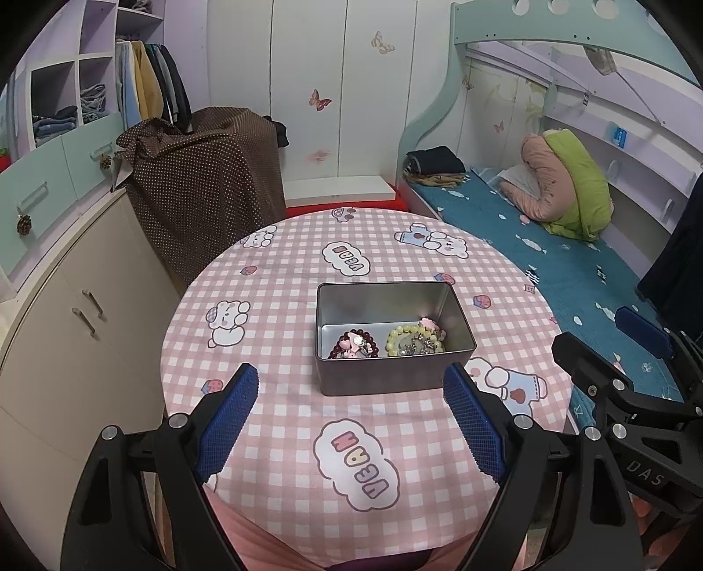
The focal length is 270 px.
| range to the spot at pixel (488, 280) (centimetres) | 40.1 |
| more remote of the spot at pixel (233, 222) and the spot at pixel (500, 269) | spot at pixel (233, 222) |
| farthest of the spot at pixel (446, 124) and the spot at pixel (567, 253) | spot at pixel (446, 124) |
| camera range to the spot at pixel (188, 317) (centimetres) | 33.1 |
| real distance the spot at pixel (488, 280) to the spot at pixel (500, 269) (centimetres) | 4.9 |
